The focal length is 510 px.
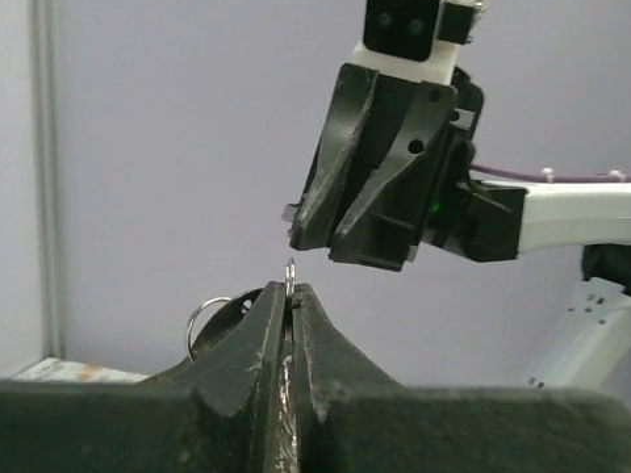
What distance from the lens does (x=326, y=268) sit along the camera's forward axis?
2.804 feet

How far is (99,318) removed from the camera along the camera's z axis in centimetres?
95.9

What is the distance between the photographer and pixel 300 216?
0.719ft

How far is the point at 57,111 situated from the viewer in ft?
2.921

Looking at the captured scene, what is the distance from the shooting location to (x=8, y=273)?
2.814 feet

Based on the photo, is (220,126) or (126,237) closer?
(220,126)

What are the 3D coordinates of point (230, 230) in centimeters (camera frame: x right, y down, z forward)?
(-14.6, -1.0, 87.1)

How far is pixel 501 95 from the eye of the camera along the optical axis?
0.738 m

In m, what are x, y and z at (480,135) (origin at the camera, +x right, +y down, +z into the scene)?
(0.241, -0.147, 0.754)

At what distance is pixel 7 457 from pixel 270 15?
2.735ft

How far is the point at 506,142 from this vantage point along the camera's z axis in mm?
751

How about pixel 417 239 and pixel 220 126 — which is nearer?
pixel 417 239

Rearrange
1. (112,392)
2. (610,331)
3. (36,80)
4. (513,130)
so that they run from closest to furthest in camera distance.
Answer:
1. (112,392)
2. (610,331)
3. (513,130)
4. (36,80)

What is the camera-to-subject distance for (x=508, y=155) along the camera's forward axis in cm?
75.5

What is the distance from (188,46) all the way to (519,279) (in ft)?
2.104

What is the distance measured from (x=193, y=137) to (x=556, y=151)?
562 mm

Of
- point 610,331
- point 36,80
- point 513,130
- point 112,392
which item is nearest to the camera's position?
point 112,392

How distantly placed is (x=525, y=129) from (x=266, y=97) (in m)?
0.392

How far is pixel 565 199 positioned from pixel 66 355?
3.081 feet

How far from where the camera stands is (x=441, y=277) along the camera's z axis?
820 mm

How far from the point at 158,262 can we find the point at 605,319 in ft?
2.287

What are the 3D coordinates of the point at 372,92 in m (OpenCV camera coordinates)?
(0.030, -0.076, 0.271)

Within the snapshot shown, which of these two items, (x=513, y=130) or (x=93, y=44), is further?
(x=93, y=44)
